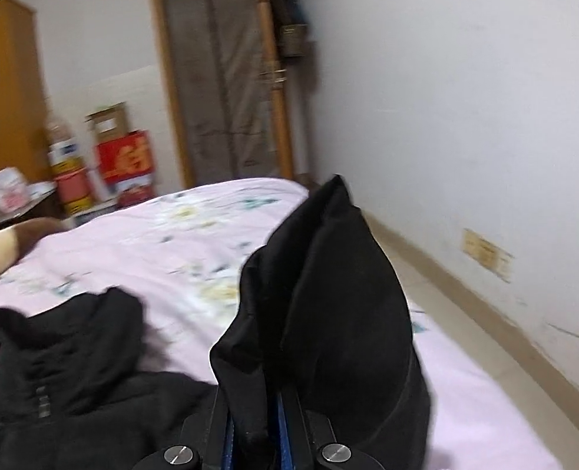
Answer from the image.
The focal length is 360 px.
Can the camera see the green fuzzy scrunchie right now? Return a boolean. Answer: False
Can you see the white wall? Return a boolean. Answer: True
Which of these is closer to the viewer: point (328, 248) or point (523, 353)? Answer: That would be point (328, 248).
